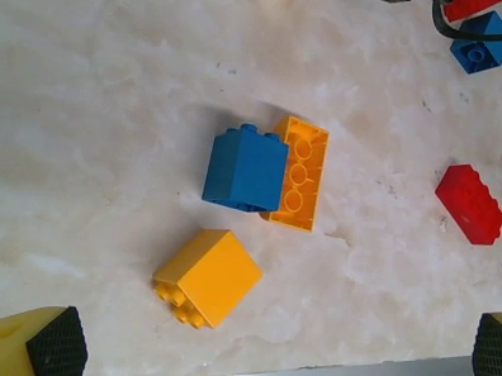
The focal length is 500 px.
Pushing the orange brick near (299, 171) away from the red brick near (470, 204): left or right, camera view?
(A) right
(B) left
(B) left

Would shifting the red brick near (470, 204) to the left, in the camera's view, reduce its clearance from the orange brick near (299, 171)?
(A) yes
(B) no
(A) yes

